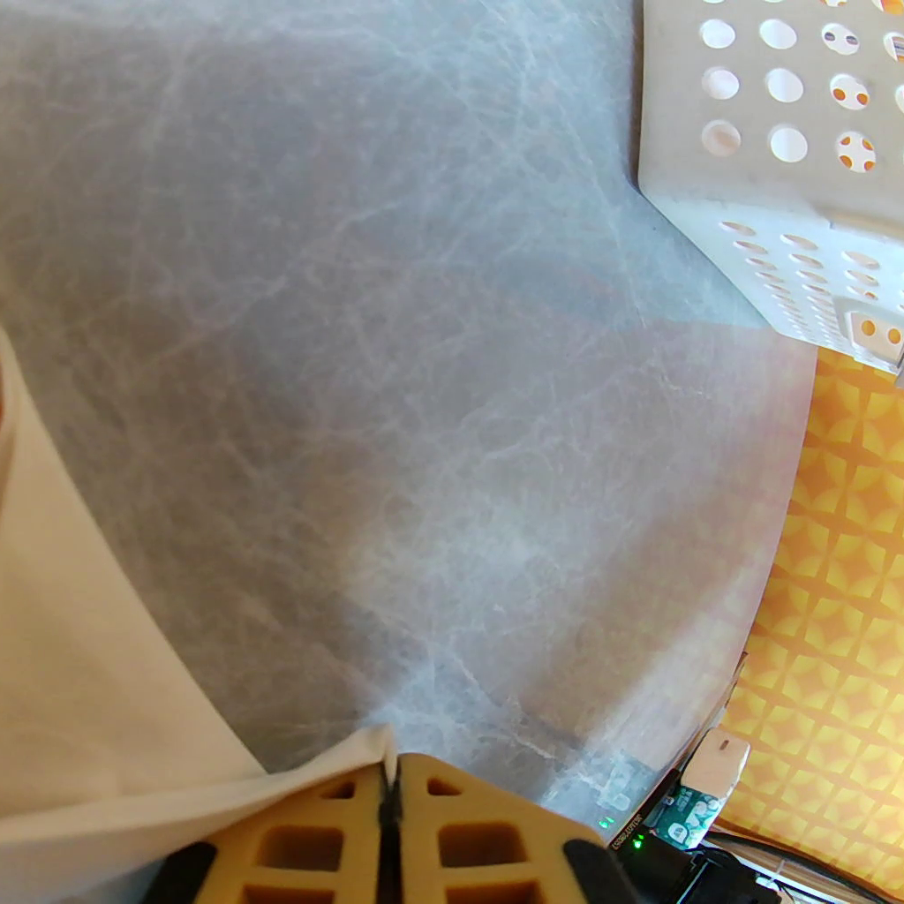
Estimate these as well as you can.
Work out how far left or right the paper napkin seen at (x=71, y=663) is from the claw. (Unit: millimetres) Probably 27 mm left.
